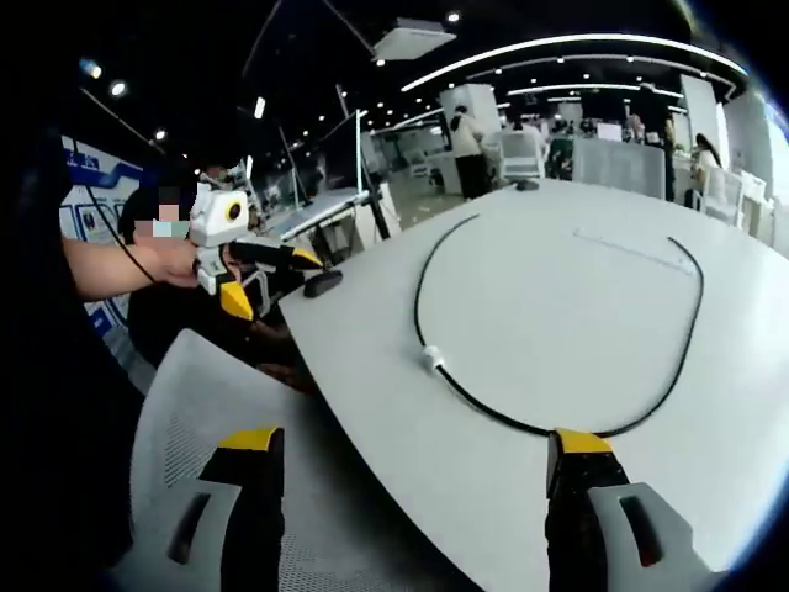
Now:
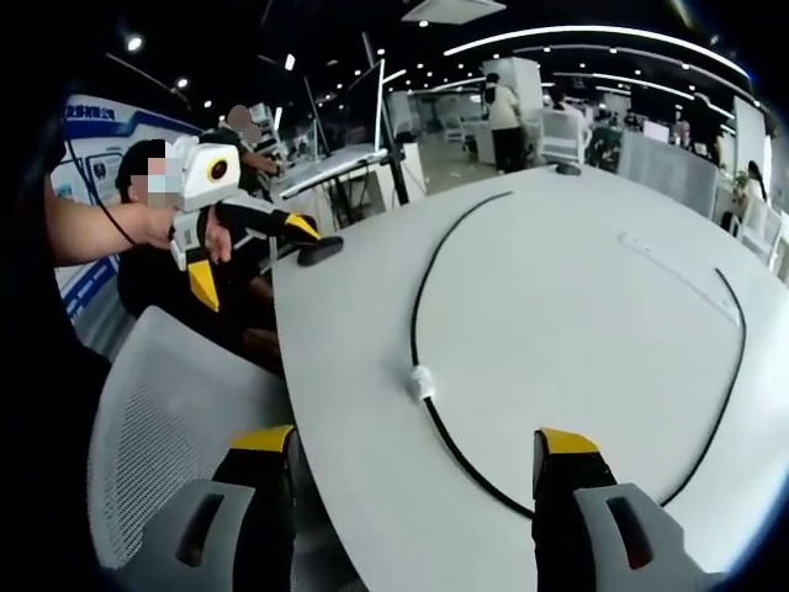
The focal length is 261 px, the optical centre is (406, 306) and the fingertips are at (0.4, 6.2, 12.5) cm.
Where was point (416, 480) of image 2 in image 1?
[442, 429]
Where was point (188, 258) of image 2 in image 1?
[218, 281]
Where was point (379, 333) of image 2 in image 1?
[388, 333]
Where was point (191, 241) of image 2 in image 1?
[218, 268]
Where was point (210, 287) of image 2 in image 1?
[243, 301]
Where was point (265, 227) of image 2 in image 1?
[274, 260]
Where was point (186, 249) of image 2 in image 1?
[216, 275]
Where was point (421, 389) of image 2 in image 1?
[433, 360]
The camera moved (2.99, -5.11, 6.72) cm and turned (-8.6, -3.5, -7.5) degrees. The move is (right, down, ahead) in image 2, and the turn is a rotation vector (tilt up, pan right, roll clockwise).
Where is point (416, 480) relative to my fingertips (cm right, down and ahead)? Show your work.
Match in image 1: (442, 429)
Lens distortion: too large to triangulate
Estimated depth ≈ 17.4 cm
Right of the camera ≈ 0.8 cm
Down from the camera ≈ 13.8 cm
From the fingertips = (right, down, depth) − fingertips = (0.8, 13.8, 17.4) − (0.4, 6.2, 12.5) = (0.4, 7.6, 4.9) cm
Would the fingertips close on that exact spot? no
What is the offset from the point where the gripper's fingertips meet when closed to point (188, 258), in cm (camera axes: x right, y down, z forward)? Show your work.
Match in image 1: (218, 281)
Lens distortion: too large to triangulate
Estimated depth ≈ 15.0 cm
Right of the camera ≈ -17.2 cm
Down from the camera ≈ -3.8 cm
From the fingertips = (right, down, depth) − fingertips = (-17.2, -3.8, 15.0) − (0.4, 6.2, 12.5) = (-17.6, -10.0, 2.5) cm
Would the fingertips close on that exact spot? no
